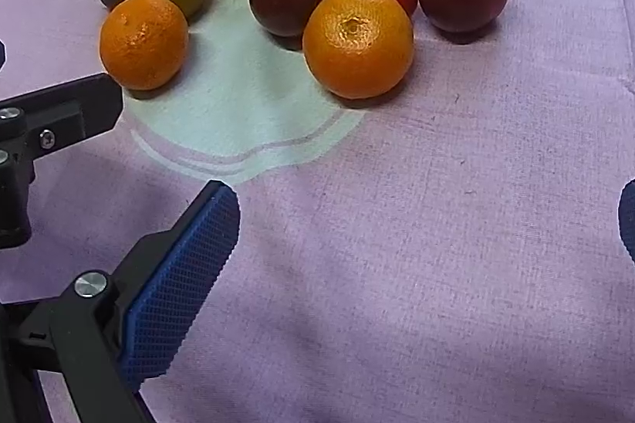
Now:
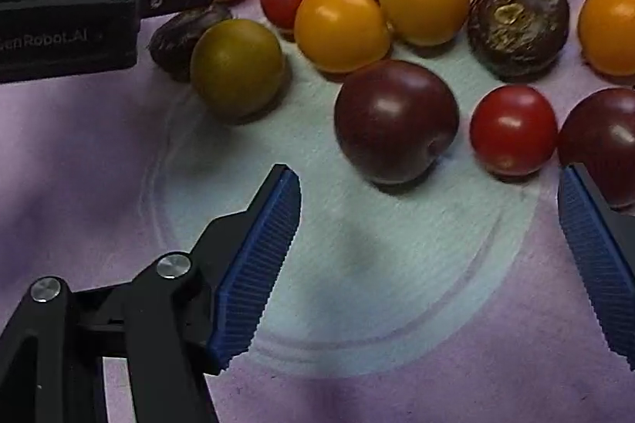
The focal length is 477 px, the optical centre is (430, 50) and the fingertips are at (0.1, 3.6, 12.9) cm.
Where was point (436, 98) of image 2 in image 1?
out of view
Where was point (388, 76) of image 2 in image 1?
out of view
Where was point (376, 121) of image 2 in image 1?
out of view
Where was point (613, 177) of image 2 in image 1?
[459, 5]
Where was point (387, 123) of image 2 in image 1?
out of view
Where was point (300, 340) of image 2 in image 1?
[234, 156]
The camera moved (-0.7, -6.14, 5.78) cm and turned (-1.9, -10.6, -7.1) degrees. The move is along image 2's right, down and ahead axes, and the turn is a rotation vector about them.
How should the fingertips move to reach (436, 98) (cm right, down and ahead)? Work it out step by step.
Same point in image 1: out of view, so can't triangulate
Depth by eye ≈ 14.6 cm
Right of the camera = (x - centre x) * depth / focal length = (436 - 430) * 14.6 / 477 = 0.2 cm
Down from the camera = (y - centre y) * depth / focal length = (98 - 50) * 14.6 / 477 = 1.5 cm
Offset = (right, down, depth) - fingertips = (0.2, 1.5, 14.6) - (0.1, 3.6, 12.9) = (0.1, -2.1, 1.7) cm
Would closing now pinch that exact spot? no
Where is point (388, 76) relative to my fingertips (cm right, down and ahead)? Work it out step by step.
Same point in image 1: out of view, so can't triangulate
Depth by eye ≈ 14.8 cm
Right of the camera = (x - centre x) * depth / focal length = (388 - 430) * 14.8 / 477 = -1.3 cm
Down from the camera = (y - centre y) * depth / focal length = (76 - 50) * 14.8 / 477 = 0.8 cm
Offset = (right, down, depth) - fingertips = (-1.3, 0.8, 14.8) - (0.1, 3.6, 12.9) = (-1.4, -2.8, 1.9) cm
Would closing now pinch that exact spot? no
